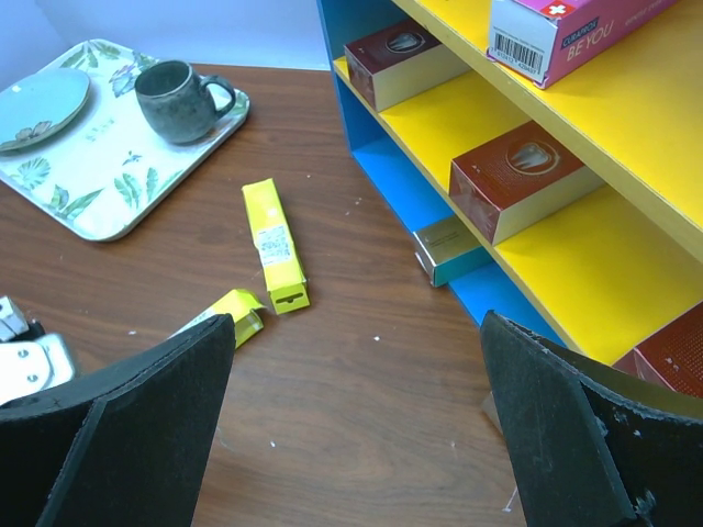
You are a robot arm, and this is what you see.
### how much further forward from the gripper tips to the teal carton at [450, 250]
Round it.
0.20 meters.

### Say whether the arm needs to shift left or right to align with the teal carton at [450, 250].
Right.

